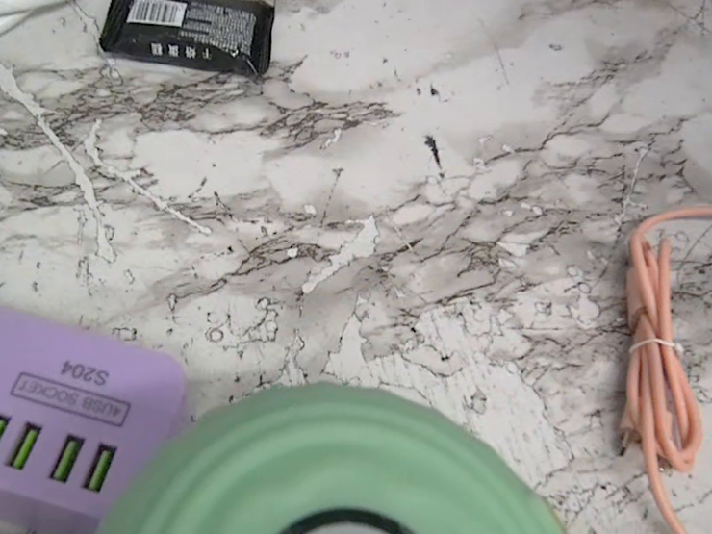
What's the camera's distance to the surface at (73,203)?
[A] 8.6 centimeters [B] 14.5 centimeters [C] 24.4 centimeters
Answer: C
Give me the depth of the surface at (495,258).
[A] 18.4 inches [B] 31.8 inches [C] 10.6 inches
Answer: C
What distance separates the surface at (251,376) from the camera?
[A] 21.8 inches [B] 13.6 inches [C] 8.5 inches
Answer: C
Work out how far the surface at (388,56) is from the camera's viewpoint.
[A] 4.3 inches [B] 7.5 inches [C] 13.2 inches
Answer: C
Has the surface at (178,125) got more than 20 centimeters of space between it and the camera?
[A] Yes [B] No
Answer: A
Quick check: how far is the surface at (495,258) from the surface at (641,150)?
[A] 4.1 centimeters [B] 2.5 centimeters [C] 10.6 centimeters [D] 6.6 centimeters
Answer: C
